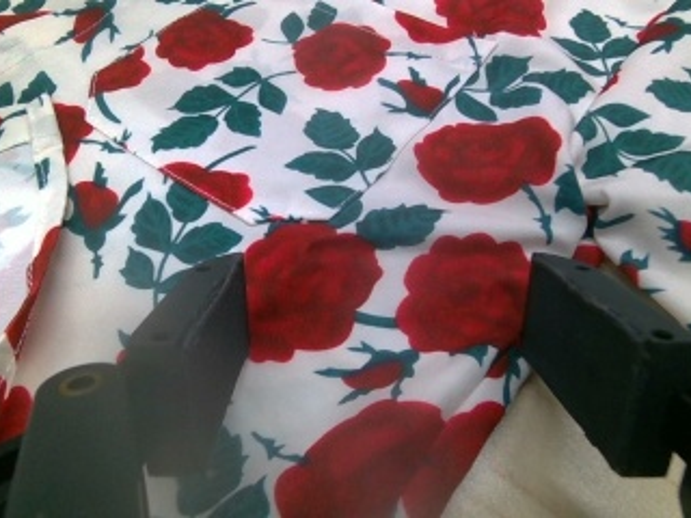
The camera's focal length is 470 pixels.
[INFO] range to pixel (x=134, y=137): 135 millimeters
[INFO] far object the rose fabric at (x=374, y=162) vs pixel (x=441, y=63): pixel (x=441, y=63)
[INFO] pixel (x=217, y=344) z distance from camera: 75 millimeters
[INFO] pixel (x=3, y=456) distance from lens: 57 millimeters
